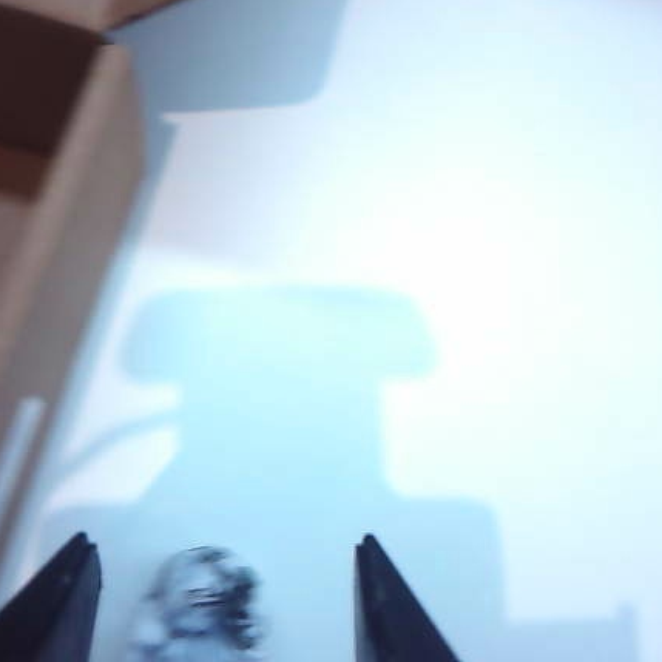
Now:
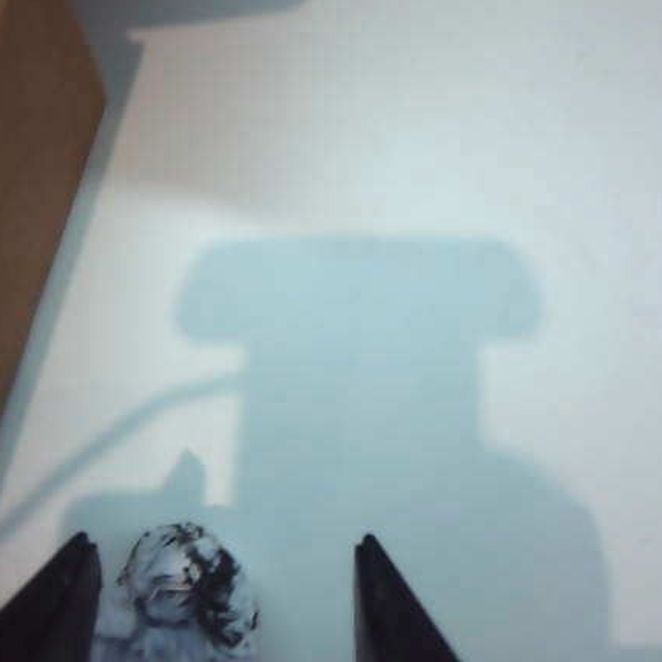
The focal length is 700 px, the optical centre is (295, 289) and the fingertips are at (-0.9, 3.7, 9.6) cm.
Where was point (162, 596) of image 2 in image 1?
[192, 608]
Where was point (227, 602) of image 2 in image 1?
[246, 610]
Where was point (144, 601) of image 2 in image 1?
[175, 613]
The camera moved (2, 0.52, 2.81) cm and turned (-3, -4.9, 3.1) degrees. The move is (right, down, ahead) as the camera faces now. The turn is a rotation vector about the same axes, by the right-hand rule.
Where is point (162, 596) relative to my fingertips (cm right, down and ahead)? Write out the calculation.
In image 1: (192, 608)
Lens distortion: small
Without the rotation = (192, 608) rotated by (3, 4.9, -3.1) degrees = (270, 566)
Disparity in x = 270 - 162 = 108 px
Pixels from centre = 270 - 295 = -25 px
Depth = (focal length * move right - pixels from centre * move ahead) / disparity = (700 * 2 - (-25) * 2.81) / 108 = (1400 - (-70.25)) / 108 = 1470.25 / 108 = 13.6 cm
Right of the camera = (x - centre x) * depth / focal length = (162 - 295) * 13.6 / 700 = -2.6 cm
Down from the camera = (y - centre y) * depth / focal length = (596 - 289) * 13.6 / 700 = 6.0 cm
From the fingertips = (right, down, depth) - fingertips = (-2.6, 6.0, 13.6) - (-0.9, 3.7, 9.6) = (-1.7, 2.3, 4.0) cm
Between the fingers? no
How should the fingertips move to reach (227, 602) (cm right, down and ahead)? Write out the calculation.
In image 1: (246, 610)
Lens distortion: small
Without the rotation = (246, 610) rotated by (3, 4.9, -3.1) degrees = (322, 567)
Disparity in x = 322 - 227 = 95 px
Pixels from centre = 322 - 295 = 27 px
Depth = (focal length * move right - pixels from centre * move ahead) / disparity = (700 * 2 - 27 * 2.81) / 95 = (1400 - 75.87) / 95 = 1324.13 / 95 = 13.9 cm
Right of the camera = (x - centre x) * depth / focal length = (227 - 295) * 13.9 / 700 = -1.4 cm
Down from the camera = (y - centre y) * depth / focal length = (602 - 289) * 13.9 / 700 = 6.2 cm
From the fingertips = (right, down, depth) - fingertips = (-1.4, 6.2, 13.9) - (-0.9, 3.7, 9.6) = (-0.5, 2.5, 4.3) cm
Between the fingers? no
